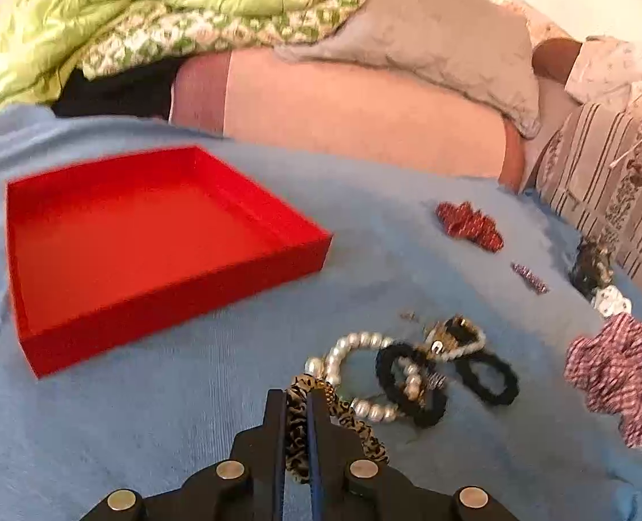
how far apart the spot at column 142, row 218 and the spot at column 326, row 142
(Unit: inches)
16.9 in
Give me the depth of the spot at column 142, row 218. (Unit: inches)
11.8 in
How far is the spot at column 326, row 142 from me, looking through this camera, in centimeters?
64.6 cm
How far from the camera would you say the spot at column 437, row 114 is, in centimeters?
68.1 cm
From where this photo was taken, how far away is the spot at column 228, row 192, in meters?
0.368 m
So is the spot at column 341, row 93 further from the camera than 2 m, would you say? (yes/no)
No
